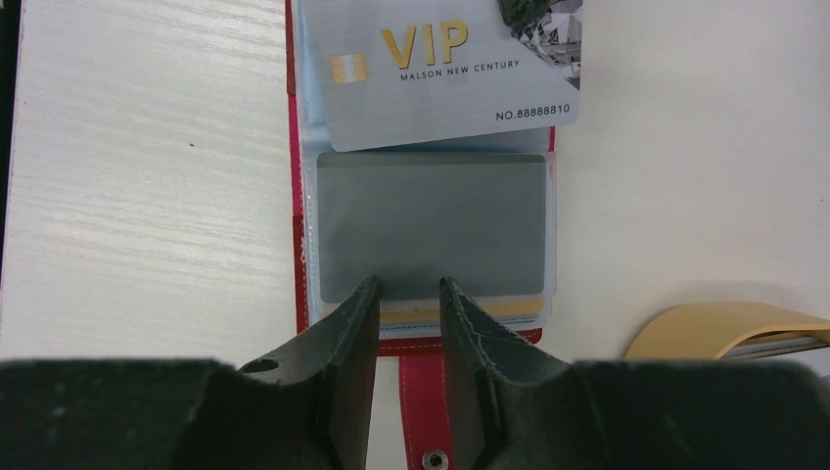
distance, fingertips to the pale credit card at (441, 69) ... 0.074 m
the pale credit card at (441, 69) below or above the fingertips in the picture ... above
